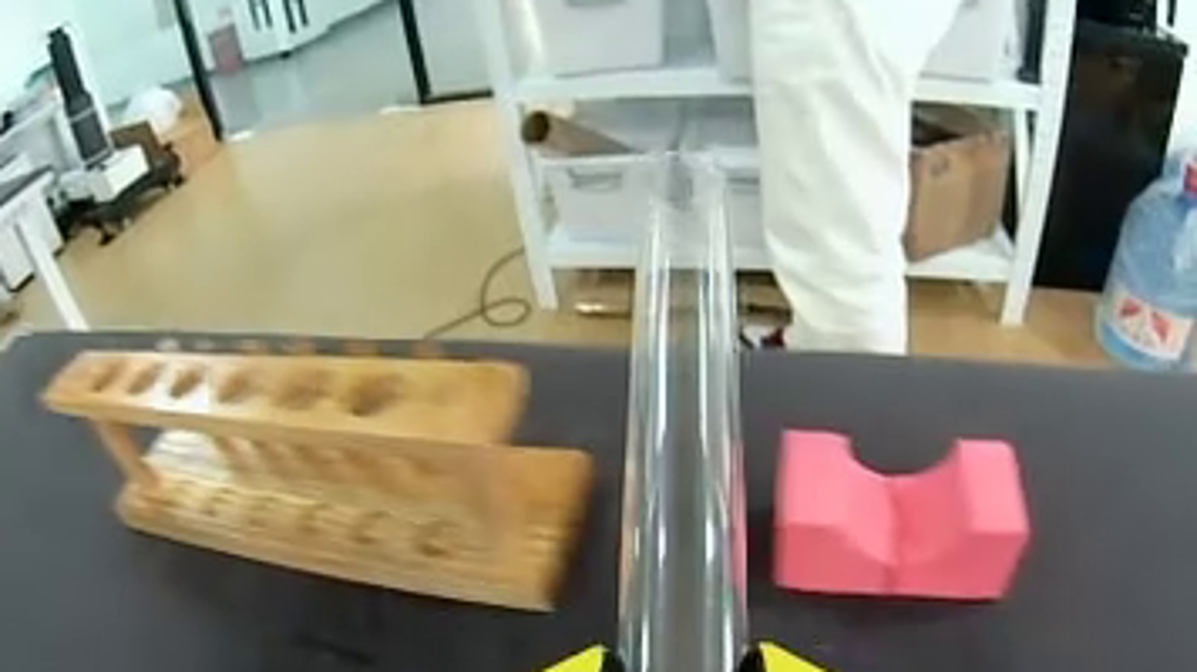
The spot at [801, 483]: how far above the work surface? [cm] 3.7cm
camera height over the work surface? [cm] 21.2cm
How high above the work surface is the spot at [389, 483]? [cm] 2.5cm
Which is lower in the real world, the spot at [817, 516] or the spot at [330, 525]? The spot at [330, 525]
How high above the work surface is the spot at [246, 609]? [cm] 0.0cm
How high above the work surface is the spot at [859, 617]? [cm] 0.0cm
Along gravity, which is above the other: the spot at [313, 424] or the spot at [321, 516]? The spot at [313, 424]
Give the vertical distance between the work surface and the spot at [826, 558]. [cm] 2.0cm
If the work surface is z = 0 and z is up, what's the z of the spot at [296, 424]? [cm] 8.5cm
